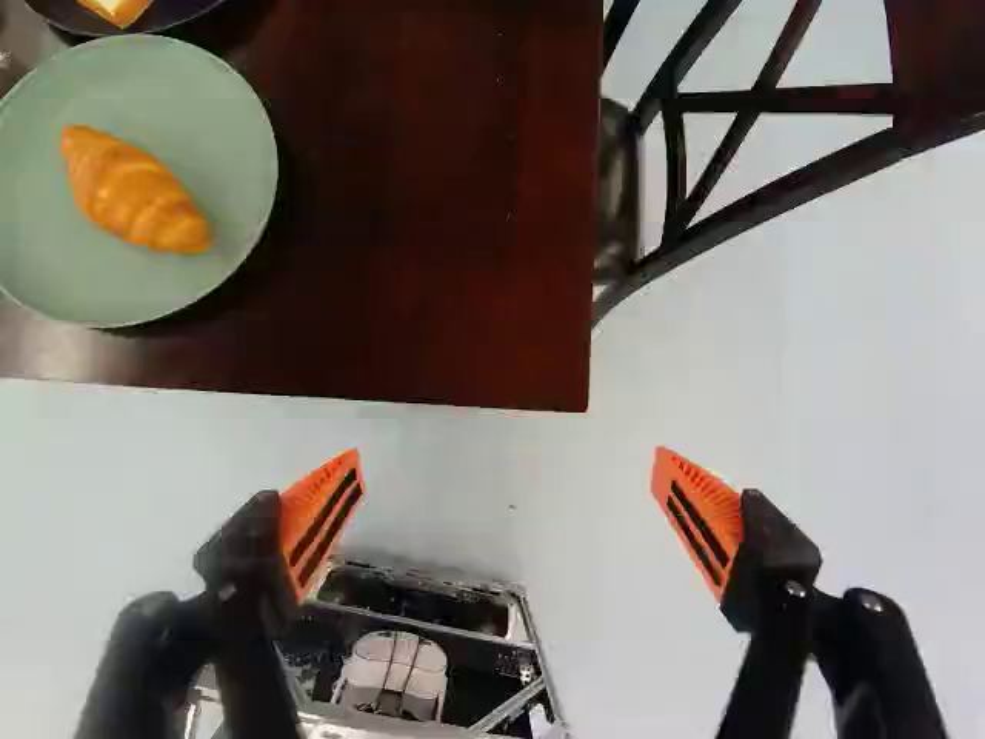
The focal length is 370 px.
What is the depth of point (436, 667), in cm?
61.6
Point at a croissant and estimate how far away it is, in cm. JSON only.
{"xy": [137, 193], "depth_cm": 26.4}
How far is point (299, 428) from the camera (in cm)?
94.7
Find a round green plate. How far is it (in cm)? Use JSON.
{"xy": [231, 163], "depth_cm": 30.2}
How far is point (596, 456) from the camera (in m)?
1.049
